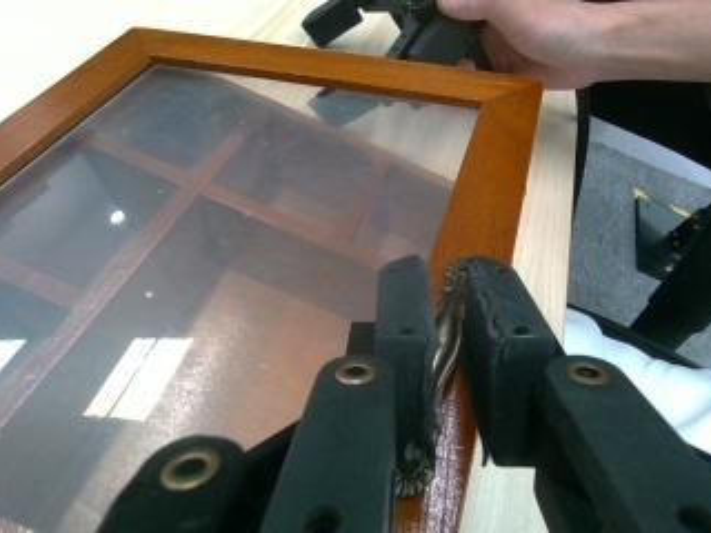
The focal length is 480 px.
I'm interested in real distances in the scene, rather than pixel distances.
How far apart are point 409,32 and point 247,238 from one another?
180 millimetres

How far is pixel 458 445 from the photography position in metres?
0.091

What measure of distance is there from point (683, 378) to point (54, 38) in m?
0.492

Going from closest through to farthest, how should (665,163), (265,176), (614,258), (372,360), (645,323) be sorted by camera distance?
(372,360)
(265,176)
(645,323)
(614,258)
(665,163)

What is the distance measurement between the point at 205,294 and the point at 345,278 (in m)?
0.048

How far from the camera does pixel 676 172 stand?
5.498 feet

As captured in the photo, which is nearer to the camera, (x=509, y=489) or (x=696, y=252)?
(x=509, y=489)

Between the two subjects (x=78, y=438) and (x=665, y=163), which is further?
(x=665, y=163)

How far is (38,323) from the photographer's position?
0.159 m

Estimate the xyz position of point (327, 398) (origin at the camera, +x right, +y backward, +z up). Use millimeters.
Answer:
(-4, -68, -19)

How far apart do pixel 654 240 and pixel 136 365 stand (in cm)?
161.5

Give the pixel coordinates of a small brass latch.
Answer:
[441, 334]

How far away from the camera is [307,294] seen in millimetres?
168

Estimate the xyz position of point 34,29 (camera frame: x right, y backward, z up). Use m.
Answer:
(-0.196, -0.313, 0.145)

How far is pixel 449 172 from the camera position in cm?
19.9

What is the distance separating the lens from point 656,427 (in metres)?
0.057

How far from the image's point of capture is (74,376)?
14.1 centimetres

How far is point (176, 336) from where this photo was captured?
0.156 metres
